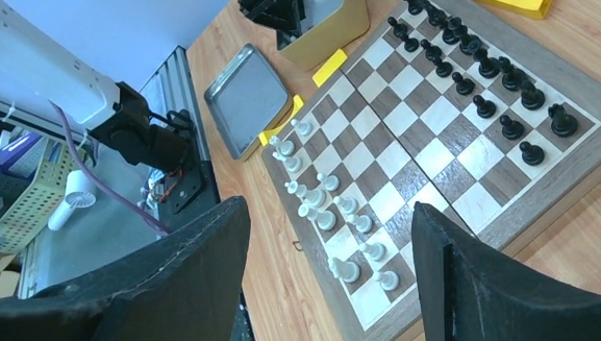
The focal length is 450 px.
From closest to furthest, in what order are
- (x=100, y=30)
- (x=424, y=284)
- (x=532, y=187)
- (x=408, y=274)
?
(x=424, y=284)
(x=532, y=187)
(x=408, y=274)
(x=100, y=30)

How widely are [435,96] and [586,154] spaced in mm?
146

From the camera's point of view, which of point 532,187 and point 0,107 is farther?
point 0,107

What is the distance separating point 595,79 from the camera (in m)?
0.31

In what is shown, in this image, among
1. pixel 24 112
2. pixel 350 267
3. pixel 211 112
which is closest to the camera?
pixel 350 267

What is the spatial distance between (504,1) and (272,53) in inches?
14.50

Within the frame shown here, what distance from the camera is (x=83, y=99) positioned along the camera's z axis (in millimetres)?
595

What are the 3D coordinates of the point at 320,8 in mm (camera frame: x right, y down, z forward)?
(27, -216, 590)

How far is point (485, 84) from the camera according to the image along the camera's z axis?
372 mm

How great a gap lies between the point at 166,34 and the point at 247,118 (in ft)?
1.24

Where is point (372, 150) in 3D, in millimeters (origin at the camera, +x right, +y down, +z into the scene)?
(71, -20, 435)

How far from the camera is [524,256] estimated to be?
32.4cm

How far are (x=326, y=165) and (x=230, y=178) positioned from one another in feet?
0.67

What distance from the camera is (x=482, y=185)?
34.2cm

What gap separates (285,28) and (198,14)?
385mm

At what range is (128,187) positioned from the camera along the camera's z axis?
0.84 meters

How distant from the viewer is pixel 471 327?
2.99 inches

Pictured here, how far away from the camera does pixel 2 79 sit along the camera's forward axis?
0.90 meters

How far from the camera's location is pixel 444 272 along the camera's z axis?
9.6cm

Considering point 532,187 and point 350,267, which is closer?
point 532,187

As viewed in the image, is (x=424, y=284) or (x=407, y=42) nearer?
(x=424, y=284)

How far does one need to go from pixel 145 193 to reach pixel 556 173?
0.65m

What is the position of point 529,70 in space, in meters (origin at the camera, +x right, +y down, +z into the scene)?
(0.189, -0.082, 0.347)
